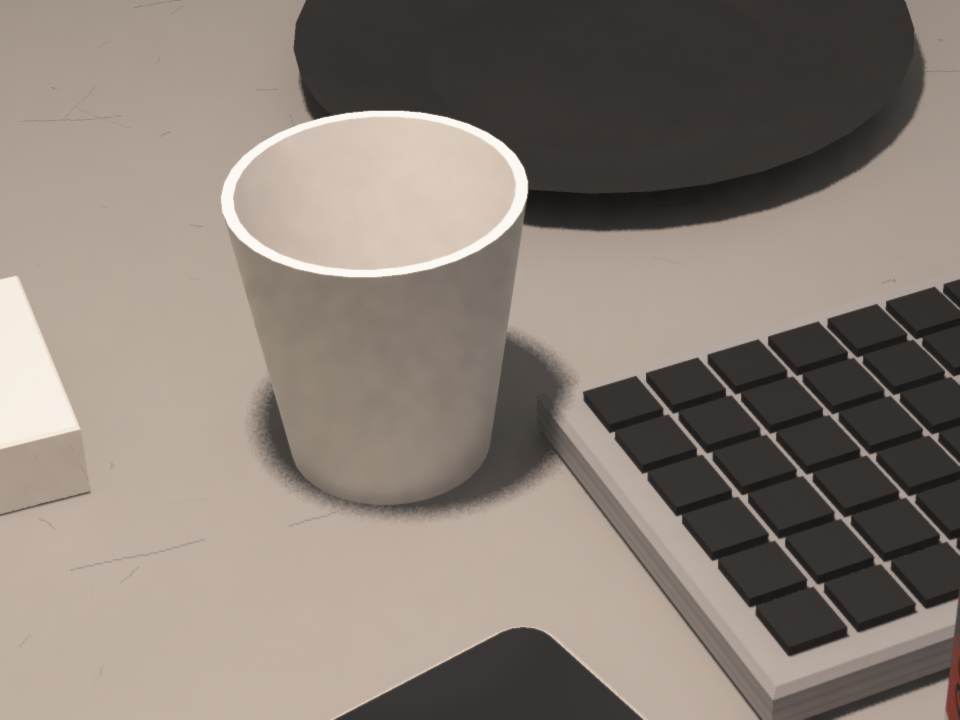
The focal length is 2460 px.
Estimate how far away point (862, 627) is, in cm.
58.8
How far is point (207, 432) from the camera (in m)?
0.681
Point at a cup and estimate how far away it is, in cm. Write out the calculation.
Position in the image: (381, 337)
Endpoints: (351, 113), (457, 485)
Size in the image = √((457 - 351)² + (485 - 113)²) = 387 px
Real size ≈ 10.3 cm
Depth = focal length × real size / size in the image = 2460 × 10.3 / 387 = 65.5 cm
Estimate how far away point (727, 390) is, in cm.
66.6
